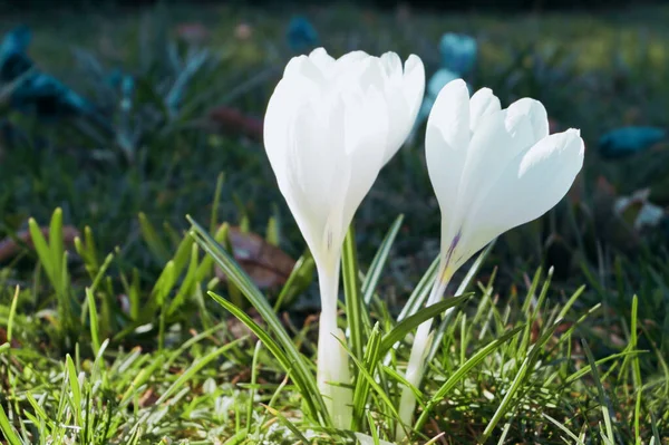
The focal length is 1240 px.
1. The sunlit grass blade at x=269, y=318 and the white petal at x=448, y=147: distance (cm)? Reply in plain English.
I get 7.4 centimetres.
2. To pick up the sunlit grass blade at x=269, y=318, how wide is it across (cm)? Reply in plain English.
It measures about 0.3 centimetres.
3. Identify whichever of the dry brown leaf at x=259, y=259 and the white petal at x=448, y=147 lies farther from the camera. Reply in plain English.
It's the dry brown leaf.
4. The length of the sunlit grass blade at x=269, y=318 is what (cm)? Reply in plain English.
Maybe 7.4 centimetres.
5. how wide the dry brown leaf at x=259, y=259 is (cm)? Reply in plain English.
About 2.3 centimetres across.
